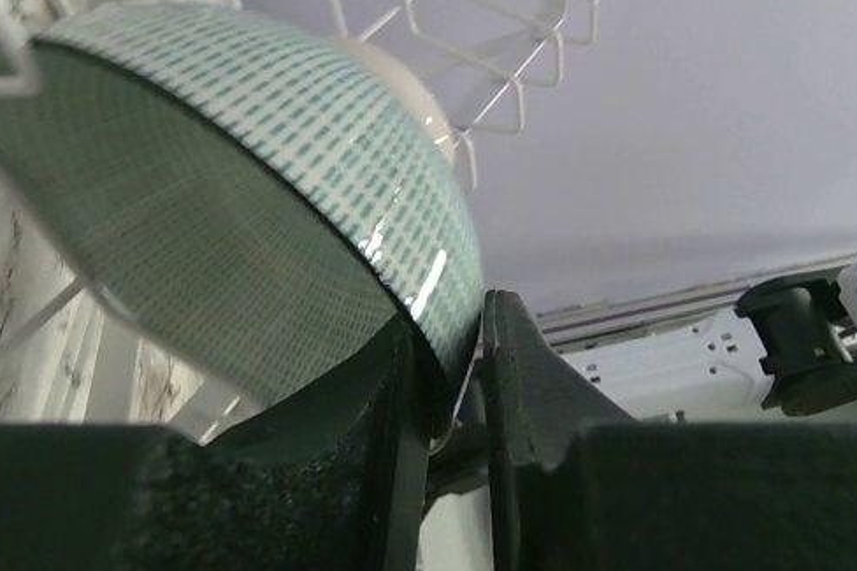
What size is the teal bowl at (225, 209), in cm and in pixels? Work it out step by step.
Real size ~ 8.2 cm
Edge pixels: (38, 37), (462, 356)
Apparent size = sqrt((462 - 38)**2 + (356 - 37)**2) = 531 px
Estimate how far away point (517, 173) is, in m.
0.769
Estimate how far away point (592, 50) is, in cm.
67.8
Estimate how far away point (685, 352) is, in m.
0.529
